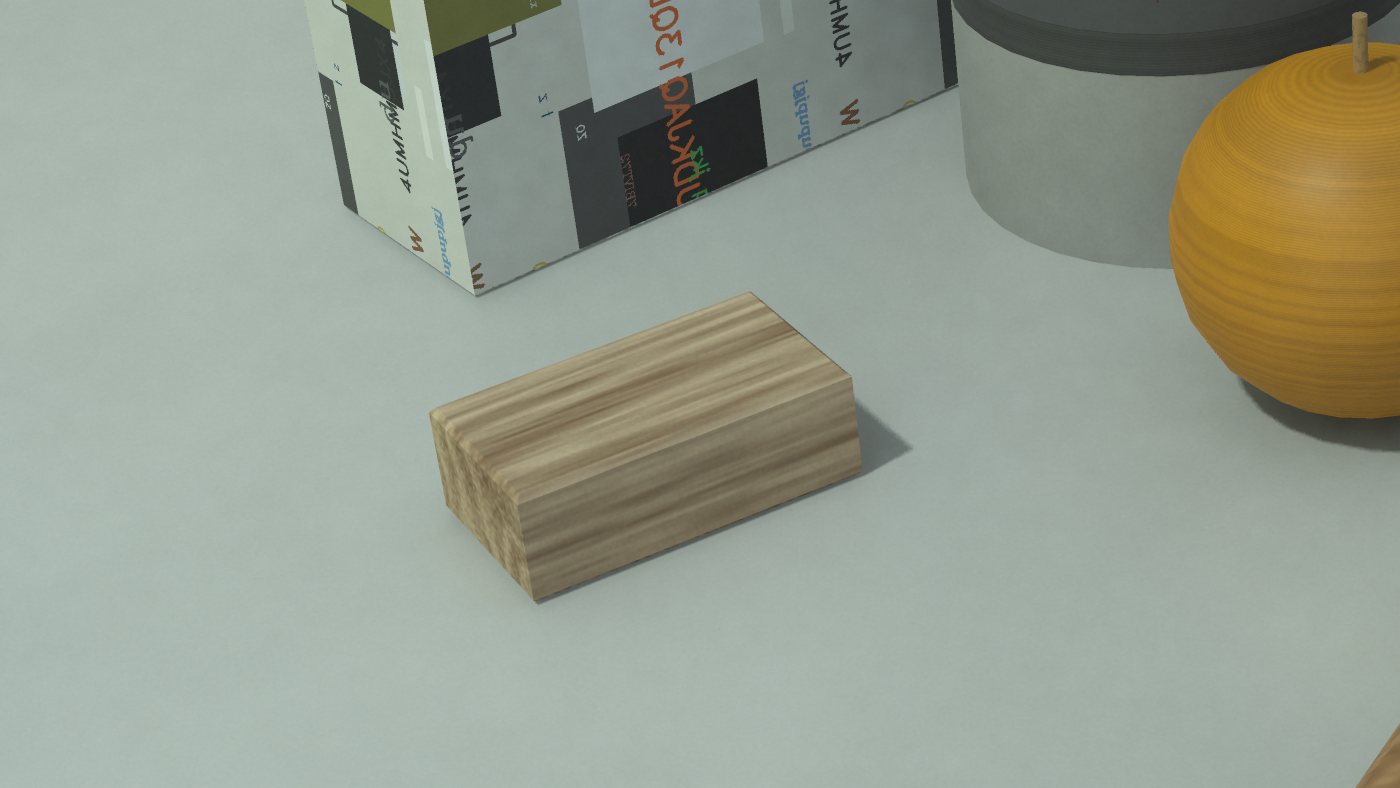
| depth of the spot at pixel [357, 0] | 67.5 centimeters. |
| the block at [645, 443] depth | 59.4 centimeters. |
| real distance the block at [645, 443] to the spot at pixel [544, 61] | 10.7 centimeters. |
